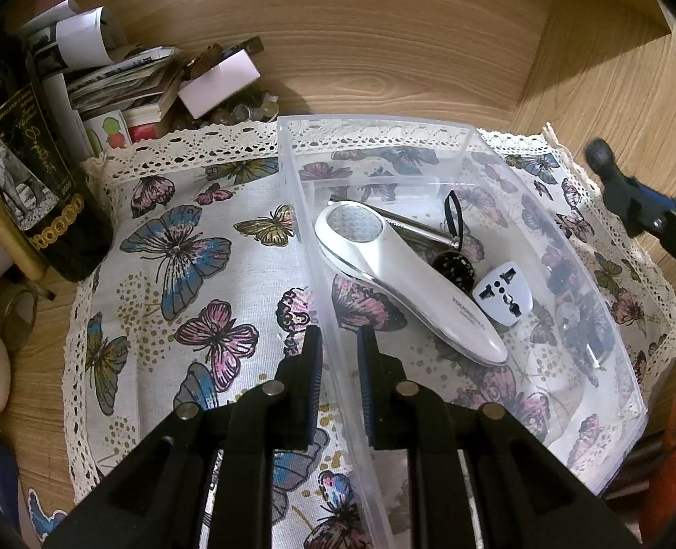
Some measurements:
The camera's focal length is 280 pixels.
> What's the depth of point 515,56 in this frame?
The camera is 27.2 cm from point 515,56.
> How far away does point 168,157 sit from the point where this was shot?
I'd say 19.2 cm.
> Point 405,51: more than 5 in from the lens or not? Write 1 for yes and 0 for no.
1
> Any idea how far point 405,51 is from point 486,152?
Just about 20.2 cm.
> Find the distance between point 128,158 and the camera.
It's about 17.4 cm away.
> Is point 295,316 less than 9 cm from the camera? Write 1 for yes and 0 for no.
0
